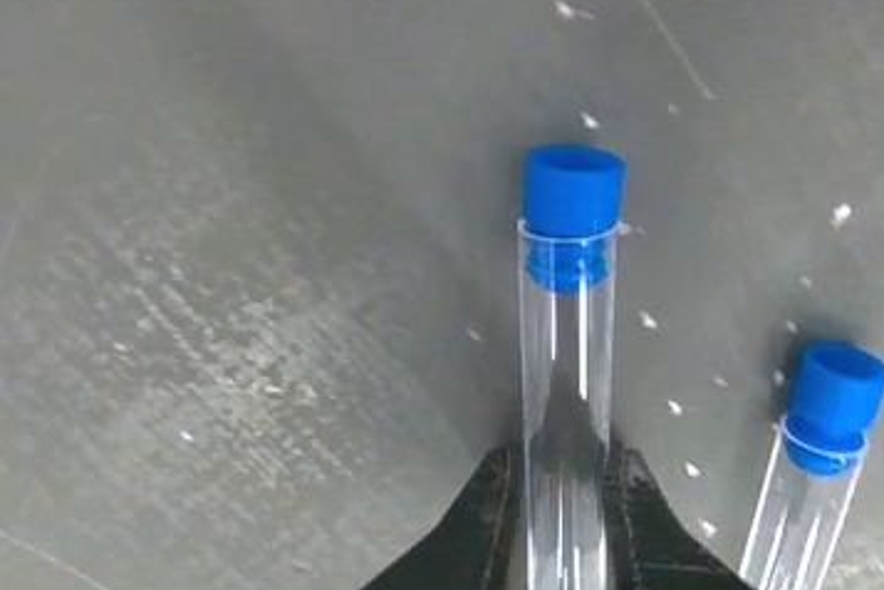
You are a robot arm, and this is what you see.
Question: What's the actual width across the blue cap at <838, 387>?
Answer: 12 millimeters, roughly.

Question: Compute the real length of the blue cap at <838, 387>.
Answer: I'd guess 19 millimeters.

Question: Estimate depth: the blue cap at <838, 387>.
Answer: Maybe 135 millimeters.

